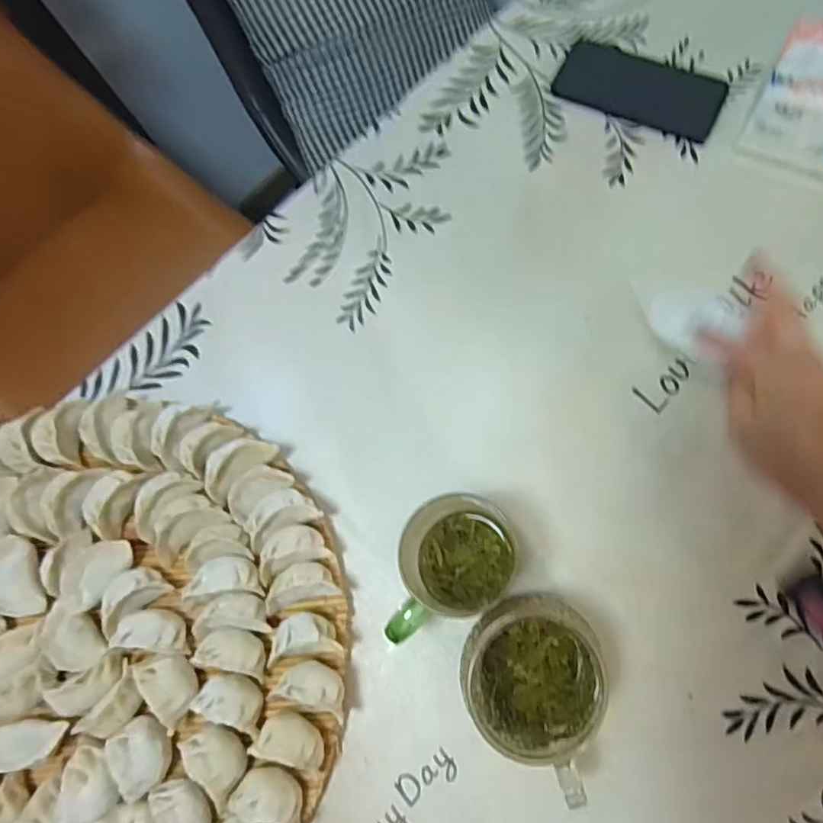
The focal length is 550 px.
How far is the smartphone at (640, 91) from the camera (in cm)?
53.1
